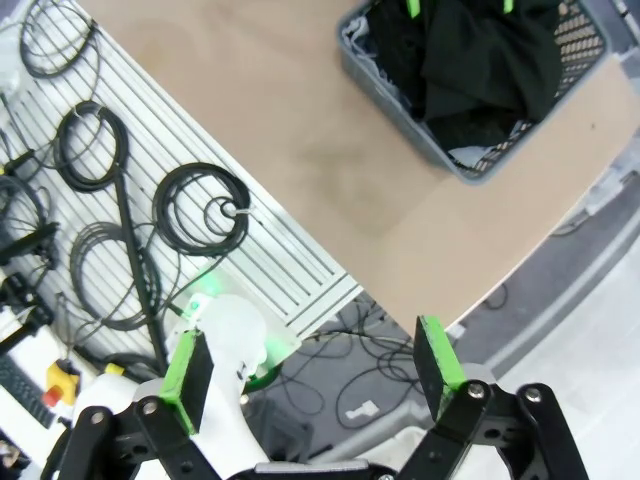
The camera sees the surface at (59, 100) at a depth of 56.7 cm.
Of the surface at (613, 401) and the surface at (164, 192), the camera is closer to the surface at (164, 192).
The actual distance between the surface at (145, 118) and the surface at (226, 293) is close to 36.4 cm.
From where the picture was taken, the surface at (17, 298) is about 61.0 cm away.
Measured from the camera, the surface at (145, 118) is 58.7 cm away.
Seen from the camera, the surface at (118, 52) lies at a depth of 54.8 cm.
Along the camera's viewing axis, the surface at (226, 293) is 66.7 cm out.
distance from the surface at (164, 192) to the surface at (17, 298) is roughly 45.4 cm
